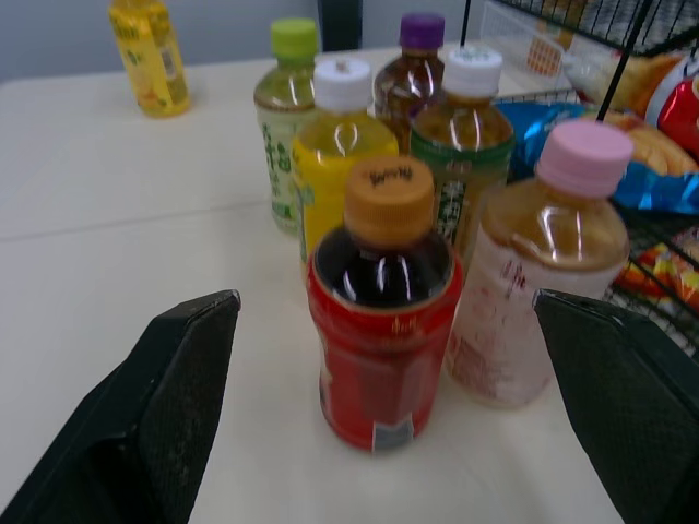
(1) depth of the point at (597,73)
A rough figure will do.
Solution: 37 cm
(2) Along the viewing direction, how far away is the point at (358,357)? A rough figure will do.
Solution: 16 cm
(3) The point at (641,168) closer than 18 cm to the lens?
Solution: nope
